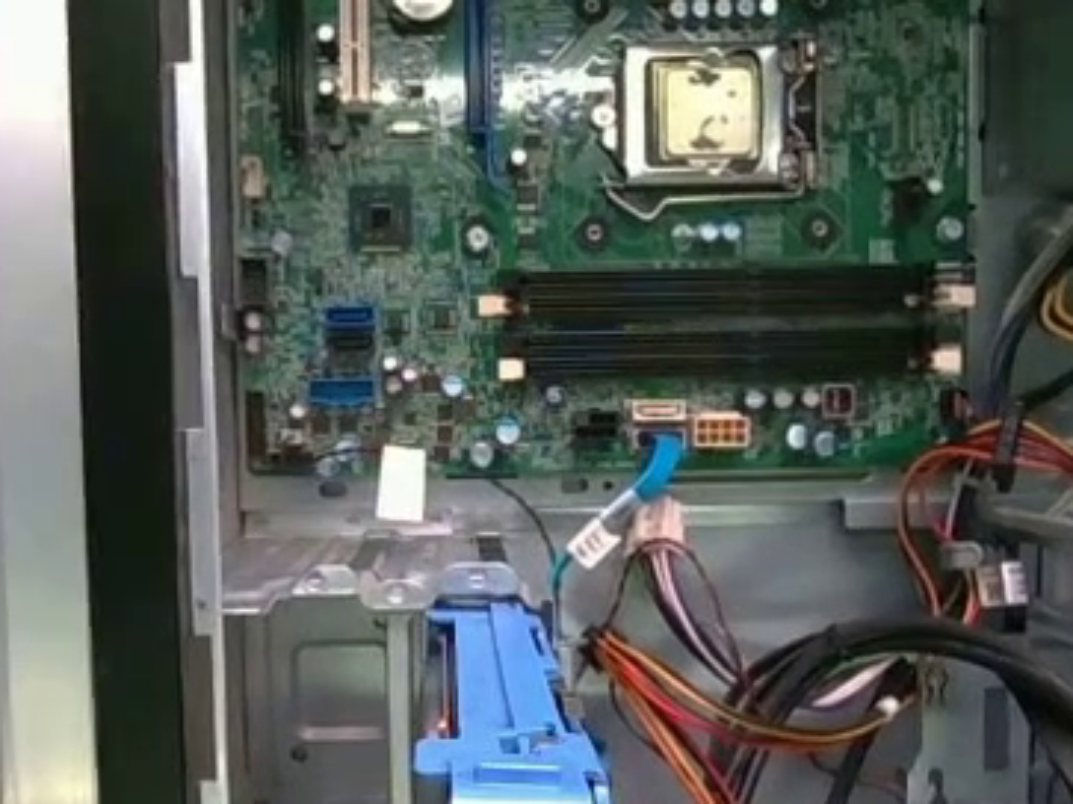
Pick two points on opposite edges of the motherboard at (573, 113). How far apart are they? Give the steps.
Physical size: about 24.5 cm
Opposite edges: (234, 113), (968, 113)
Size in the image = 968 - 234 = 734 px
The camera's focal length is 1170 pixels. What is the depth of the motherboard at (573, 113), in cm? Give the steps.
Distance = focal length * physical size / size in the image = 1170 * 24.5 / 734 = 39.1 cm
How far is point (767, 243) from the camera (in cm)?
39.2
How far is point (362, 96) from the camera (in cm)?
38.3
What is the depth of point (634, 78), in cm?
38.6
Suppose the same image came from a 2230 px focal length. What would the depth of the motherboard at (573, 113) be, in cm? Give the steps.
Distance = focal length * physical size / size in the image = 2230 * 24.5 / 734 = 74.4 cm
